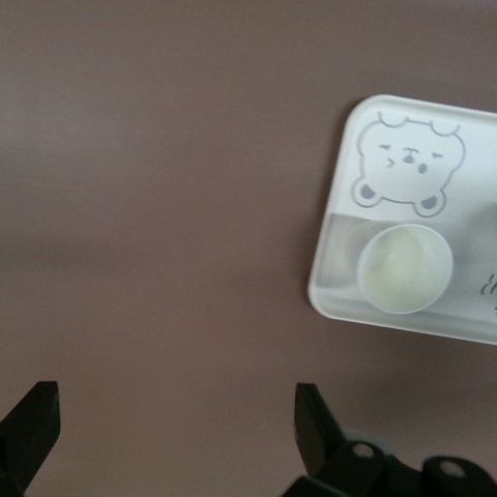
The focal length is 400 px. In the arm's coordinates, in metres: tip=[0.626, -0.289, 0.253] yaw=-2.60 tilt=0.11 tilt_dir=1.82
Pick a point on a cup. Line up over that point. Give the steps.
Cup: at (418, 276)
Going straight down, the gripper lands at: (200, 264)
Gap right in the picture ≈ 0.181 m
Gap up in the picture ≈ 0.006 m, ignoring height (the point only appears below the landing spot because of the viewpoint)
Picture right, in the arm's axes = (cos(yaw), sin(yaw)) = (cos(-2.60), sin(-2.60)) = (-0.857, -0.516)
Picture up, in the arm's axes = (-sin(yaw), cos(yaw)) = (0.516, -0.857)
Move = gap right × picture right + gap up × picture up = 0.181 × (-0.857, -0.516) + 0.006 × (0.516, -0.857) = (-0.152, -0.099) m
New position = tip + move = (0.626, -0.289) + (-0.152, -0.099) = (0.474, -0.388) m
Distance to move = √((-0.152)² + (-0.099)²) = 0.181 m
Lined up before moving (within 0.02 m)? 0.181 ≥ 0.02, so no
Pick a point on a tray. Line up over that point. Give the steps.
Tray: at (443, 168)
Going straight down, the gripper lands at: (200, 264)
Gap right in the picture ≈ 0.236 m
Gap up in the picture ≈ 0.094 m
Picture right, in the arm's axes = (cos(yaw), sin(yaw)) = (cos(-2.60), sin(-2.60)) = (-0.857, -0.516)
Picture up, in the arm's axes = (-sin(yaw), cos(yaw)) = (0.516, -0.857)
Move = gap right × picture right + gap up × picture up = 0.236 × (-0.857, -0.516) + 0.094 × (0.516, -0.857) = (-0.154, -0.202) m
New position = tip + move = (0.626, -0.289) + (-0.154, -0.202) = (0.472, -0.491) m
Distance to move = √((-0.154)² + (-0.202)²) = 0.254 m
Lined up before moving (within 0.02 m)? 0.254 ≥ 0.02, so no
